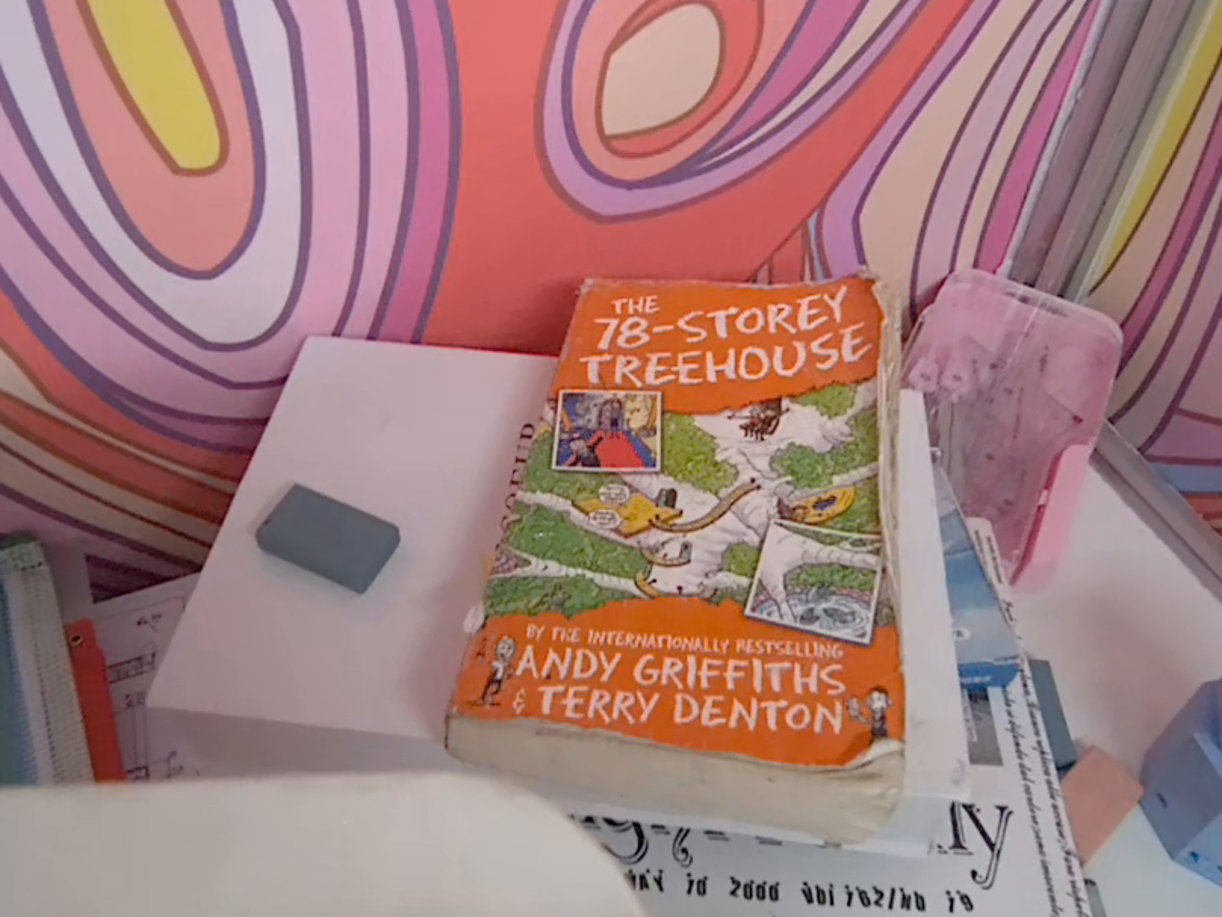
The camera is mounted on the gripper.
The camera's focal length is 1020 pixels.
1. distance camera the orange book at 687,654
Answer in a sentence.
Looking through the camera, the orange book at 687,654 is about 30.4 centimetres away.
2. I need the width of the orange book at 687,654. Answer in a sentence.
From the image, the width of the orange book at 687,654 is estimated at 12.8 centimetres.
